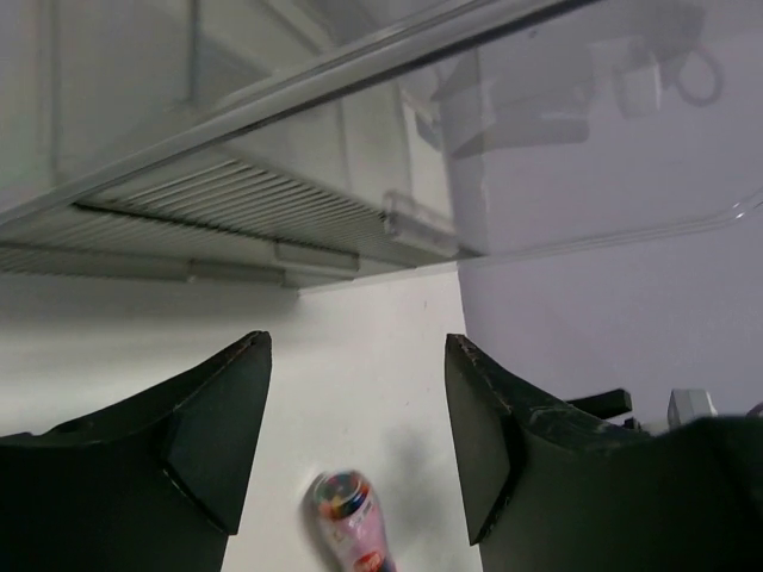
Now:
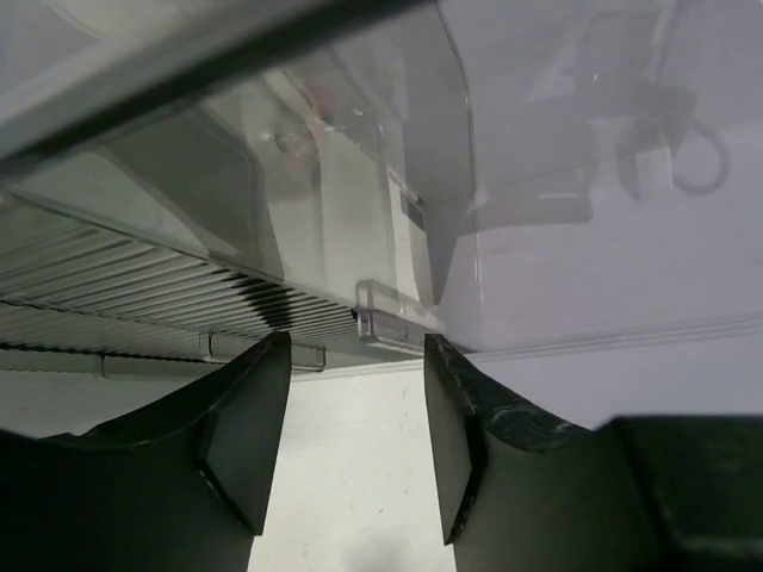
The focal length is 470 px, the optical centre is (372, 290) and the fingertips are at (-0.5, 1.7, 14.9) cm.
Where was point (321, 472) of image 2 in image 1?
[352, 368]
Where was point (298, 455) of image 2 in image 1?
[330, 352]
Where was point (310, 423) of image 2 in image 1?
[340, 326]
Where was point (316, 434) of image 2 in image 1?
[346, 336]
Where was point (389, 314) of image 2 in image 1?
[409, 218]
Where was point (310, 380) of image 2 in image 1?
[341, 289]
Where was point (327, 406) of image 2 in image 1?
[356, 312]
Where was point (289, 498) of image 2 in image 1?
[316, 392]
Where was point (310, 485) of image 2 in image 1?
[343, 378]
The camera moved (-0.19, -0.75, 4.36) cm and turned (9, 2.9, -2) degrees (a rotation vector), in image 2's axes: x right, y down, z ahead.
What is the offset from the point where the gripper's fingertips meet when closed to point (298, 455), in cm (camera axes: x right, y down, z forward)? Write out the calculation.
Match in image 1: (330, 352)
Lens distortion: small
With the camera's turn undone = (330, 352) rotated by (-9, -2.9, 2) degrees = (300, 428)
Shift in y = 428 − 455 = -27 px
Pixels from centre = 428 − 290 = 138 px
Depth = (focal length × move down − pixels from centre × move ahead) / shift = (470 × (-0.75) − 138 × 4.36) / (-27) = (-352.5 − 601.68) / (-27) = -954.18 / (-27) = 35.3 cm
Right of the camera = (x − centre x) × depth / focal length = (298 − 372) × 35.3 / 470 = -5.6 cm
Down from the camera = (y − centre y) × depth / focal length = (455 − 290) × 35.3 / 470 = 12.4 cm
From the fingertips = (right, down, depth) − fingertips = (-5.6, 12.4, 35.3) − (-0.5, 1.7, 14.9) = (-5.1, 10.7, 20.4) cm
Between the fingers? no
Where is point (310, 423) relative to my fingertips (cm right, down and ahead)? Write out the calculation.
Match in image 1: (340, 326)
Lens distortion: small
With the camera's turn undone = (340, 326) rotated by (-9, -2.9, 2) degrees = (312, 401)
Shift in y = 401 − 423 = -22 px
Pixels from centre = 401 − 290 = 111 px
Depth = (focal length × move down − pixels from centre × move ahead) / shift = (470 × (-0.75) − 111 × 4.36) / (-22) = (-352.5 − 483.96) / (-22) = -836.46 / (-22) = 38.0 cm
Right of the camera = (x − centre x) × depth / focal length = (310 − 372) × 38.0 / 470 = -5.0 cm
Down from the camera = (y − centre y) × depth / focal length = (423 − 290) × 38.0 / 470 = 10.8 cm
From the fingertips = (right, down, depth) − fingertips = (-5.0, 10.8, 38.0) − (-0.5, 1.7, 14.9) = (-4.5, 9.1, 23.1) cm
Between the fingers? no
